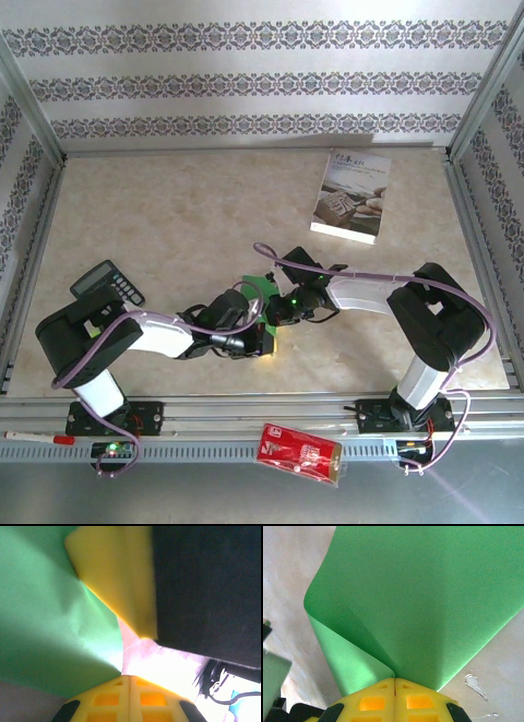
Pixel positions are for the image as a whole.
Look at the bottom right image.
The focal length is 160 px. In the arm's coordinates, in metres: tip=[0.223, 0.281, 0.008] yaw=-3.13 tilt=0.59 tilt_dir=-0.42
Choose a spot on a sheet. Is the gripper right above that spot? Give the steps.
Sheet: pixel (426, 599)
Going straight down, the gripper lands at: (394, 686)
Gap right in the picture ≈ 0.018 m
Gap up in the picture ≈ 0.050 m
Picture right, in the arm's axes = (cos(yaw), sin(yaw)) = (cos(-3.13), sin(-3.13)) = (-1.000, -0.012)
Picture up, in the arm's axes = (-sin(yaw), cos(yaw)) = (0.012, -1.000)
Move = gap right × picture right + gap up × picture up = 0.018 × (-1.000, -0.012) + 0.050 × (0.012, -1.000) = (-0.017, -0.050) m
New position = tip + move = (0.223, 0.281) + (-0.017, -0.050) = (0.206, 0.231) m
Distance to move = √((-0.017)² + (-0.050)²) = 0.053 m
Lined up (within 0.02 m)? 0.053 ≥ 0.02, so no
